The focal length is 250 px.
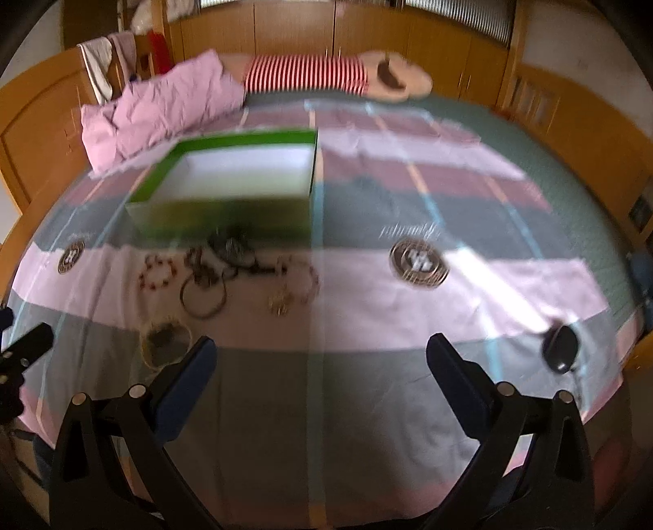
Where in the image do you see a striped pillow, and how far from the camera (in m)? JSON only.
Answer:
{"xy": [306, 73], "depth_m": 0.822}

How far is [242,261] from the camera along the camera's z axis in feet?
1.00

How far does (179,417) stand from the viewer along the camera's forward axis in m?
0.07

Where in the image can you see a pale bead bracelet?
(296, 285)

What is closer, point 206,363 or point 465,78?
point 206,363

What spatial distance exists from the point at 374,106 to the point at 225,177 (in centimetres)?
56.6

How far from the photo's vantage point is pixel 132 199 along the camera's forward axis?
0.945ft

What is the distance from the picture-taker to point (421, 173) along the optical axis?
0.46 metres

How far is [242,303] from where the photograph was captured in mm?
271

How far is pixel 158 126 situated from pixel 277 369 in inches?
27.78

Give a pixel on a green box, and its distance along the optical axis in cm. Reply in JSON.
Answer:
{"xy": [220, 221], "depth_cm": 30.4}

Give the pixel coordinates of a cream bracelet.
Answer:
(164, 343)

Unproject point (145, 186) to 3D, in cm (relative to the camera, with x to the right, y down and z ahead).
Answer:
(-28.4, -12.7, 31.5)

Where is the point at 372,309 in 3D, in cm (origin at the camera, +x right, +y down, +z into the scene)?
(5.4, 4.9, 27.2)

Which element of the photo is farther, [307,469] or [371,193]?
[371,193]

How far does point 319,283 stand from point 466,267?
0.20m

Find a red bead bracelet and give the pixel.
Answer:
(158, 273)

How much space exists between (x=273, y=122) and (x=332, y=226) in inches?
17.55

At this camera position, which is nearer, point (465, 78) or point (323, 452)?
point (323, 452)

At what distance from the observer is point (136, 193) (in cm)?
29.3

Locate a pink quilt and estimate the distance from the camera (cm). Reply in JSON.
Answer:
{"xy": [162, 101], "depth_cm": 50.3}

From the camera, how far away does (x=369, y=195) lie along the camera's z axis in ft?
1.27

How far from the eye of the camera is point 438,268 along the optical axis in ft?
1.01
